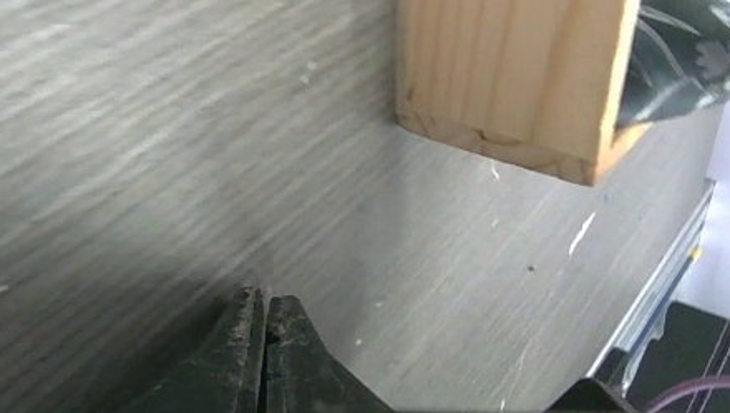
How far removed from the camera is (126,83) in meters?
0.107

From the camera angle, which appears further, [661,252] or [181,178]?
[661,252]

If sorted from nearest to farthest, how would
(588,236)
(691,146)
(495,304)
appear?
1. (495,304)
2. (588,236)
3. (691,146)

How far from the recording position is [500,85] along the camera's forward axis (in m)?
0.156

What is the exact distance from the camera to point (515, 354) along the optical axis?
33.0 centimetres

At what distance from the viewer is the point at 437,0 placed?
0.511 feet

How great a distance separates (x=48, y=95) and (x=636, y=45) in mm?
123

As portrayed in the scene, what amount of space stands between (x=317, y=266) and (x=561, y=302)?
22.5cm

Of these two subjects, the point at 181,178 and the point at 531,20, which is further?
the point at 531,20

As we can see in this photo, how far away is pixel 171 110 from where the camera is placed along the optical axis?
0.116 meters

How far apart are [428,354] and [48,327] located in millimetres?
158

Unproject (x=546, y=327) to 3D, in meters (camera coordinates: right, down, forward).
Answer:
(0.087, 0.059, 0.361)

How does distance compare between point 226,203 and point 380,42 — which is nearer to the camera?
point 226,203

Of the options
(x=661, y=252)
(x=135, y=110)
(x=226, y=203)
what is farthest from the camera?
(x=661, y=252)

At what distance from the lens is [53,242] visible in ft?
0.342

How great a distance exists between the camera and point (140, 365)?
129 mm

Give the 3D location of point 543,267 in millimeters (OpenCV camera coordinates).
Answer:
(76, 27, 321)

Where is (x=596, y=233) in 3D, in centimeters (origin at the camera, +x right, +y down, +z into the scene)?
(11.4, 1.3, 37.5)

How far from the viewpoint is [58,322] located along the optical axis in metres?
0.110

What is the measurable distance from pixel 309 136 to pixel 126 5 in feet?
0.182

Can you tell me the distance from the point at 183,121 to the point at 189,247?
0.082 ft

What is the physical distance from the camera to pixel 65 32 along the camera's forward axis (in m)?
0.095
